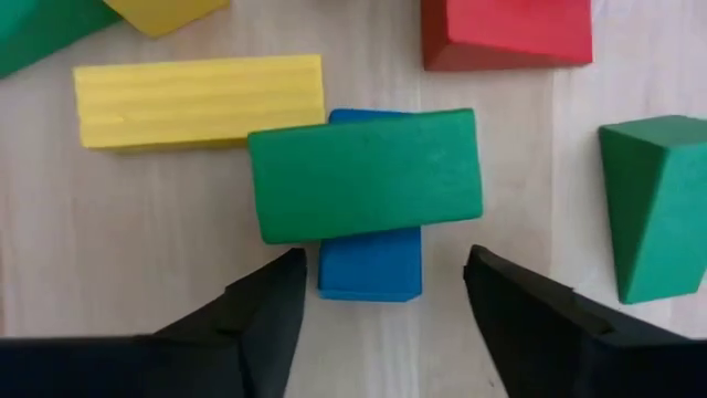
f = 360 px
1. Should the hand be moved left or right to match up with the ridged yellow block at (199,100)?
left
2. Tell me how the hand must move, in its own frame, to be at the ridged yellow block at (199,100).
left: 5.7 centimetres, then up: 4.6 centimetres, then forward: 1.2 centimetres
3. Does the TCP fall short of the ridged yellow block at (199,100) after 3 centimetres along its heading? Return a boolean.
false
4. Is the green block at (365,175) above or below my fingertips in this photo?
above
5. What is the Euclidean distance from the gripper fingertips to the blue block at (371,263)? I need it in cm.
1 centimetre
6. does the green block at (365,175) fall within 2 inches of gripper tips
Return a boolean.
true
